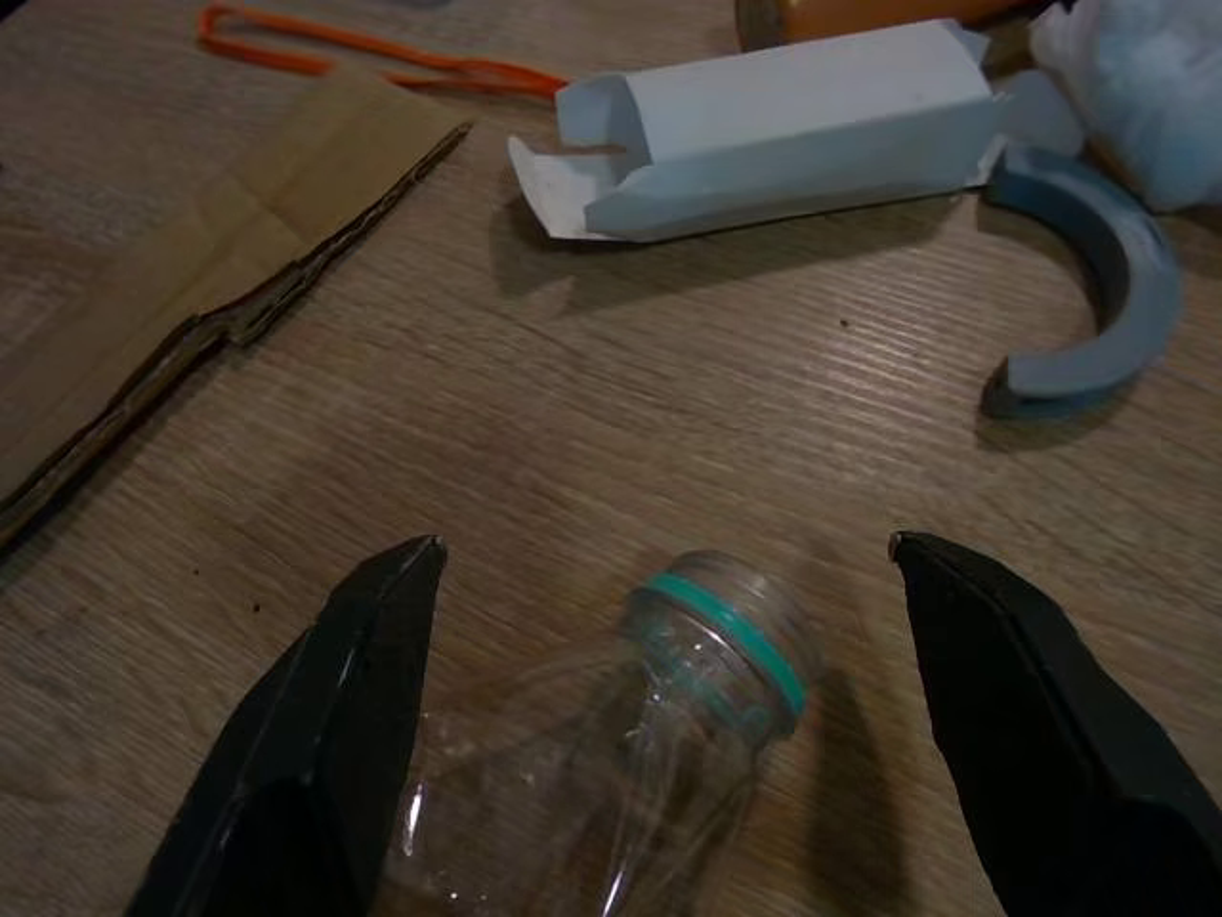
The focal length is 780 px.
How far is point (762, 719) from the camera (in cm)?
9.7
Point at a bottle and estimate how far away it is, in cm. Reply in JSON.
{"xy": [579, 788], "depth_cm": 9.6}
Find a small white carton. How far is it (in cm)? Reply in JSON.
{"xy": [881, 115], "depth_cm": 14.4}
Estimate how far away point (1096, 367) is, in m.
0.129
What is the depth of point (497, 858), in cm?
9.5
